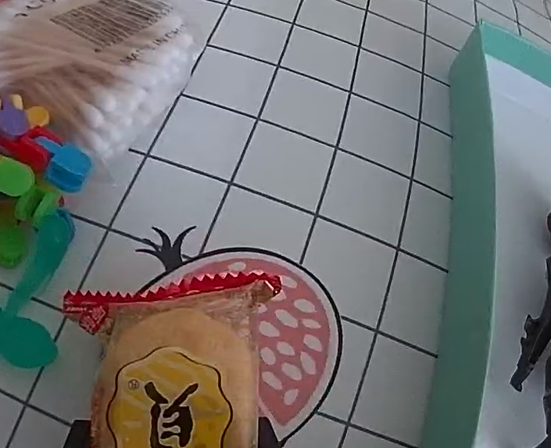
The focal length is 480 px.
**Question:** What distance is the table at (313,132) from the camera at in millimeters?
**Answer:** ~194 millimetres

**Question:** What's the length of the vector from the teal tray at (470,195) to the table at (313,132) in millimeters?
**Answer:** ~67 millimetres

**Question:** Which is nearer to us in this shot, the teal tray at (470,195) or point (234,416)?
**Answer:** point (234,416)

**Question:** Which is the far one, point (202,105) or point (194,330)?
**Answer:** point (202,105)

